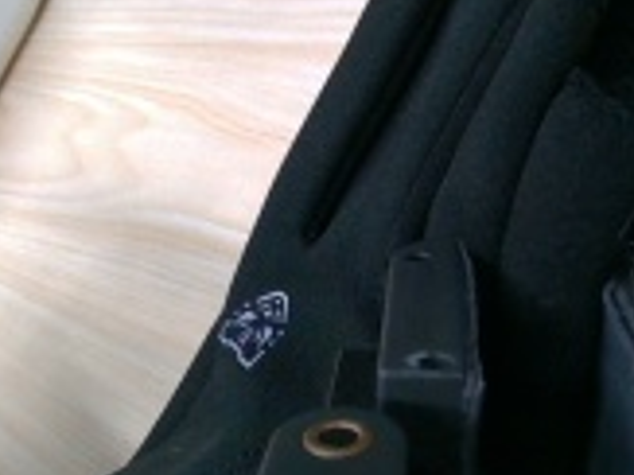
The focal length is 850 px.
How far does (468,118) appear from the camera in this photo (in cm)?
10.7

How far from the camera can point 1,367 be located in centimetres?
30.4

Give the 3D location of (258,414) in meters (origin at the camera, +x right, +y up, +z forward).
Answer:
(-0.009, -0.029, 0.141)

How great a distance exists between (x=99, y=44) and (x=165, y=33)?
46mm

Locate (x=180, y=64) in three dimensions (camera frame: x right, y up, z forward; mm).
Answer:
(-46, 60, 305)

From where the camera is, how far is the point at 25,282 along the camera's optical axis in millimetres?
318

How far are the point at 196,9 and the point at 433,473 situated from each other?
265mm

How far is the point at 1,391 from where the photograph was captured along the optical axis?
0.977 ft

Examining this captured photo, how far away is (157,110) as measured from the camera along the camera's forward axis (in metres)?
0.303

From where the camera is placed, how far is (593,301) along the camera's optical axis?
8.9 centimetres

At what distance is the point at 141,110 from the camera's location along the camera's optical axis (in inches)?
12.22

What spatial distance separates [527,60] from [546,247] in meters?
0.021

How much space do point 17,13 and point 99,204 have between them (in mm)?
144

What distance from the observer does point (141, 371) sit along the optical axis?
0.248m

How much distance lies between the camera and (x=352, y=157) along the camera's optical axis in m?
0.138

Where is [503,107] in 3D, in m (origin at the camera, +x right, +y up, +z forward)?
(0.021, 0.015, 0.094)
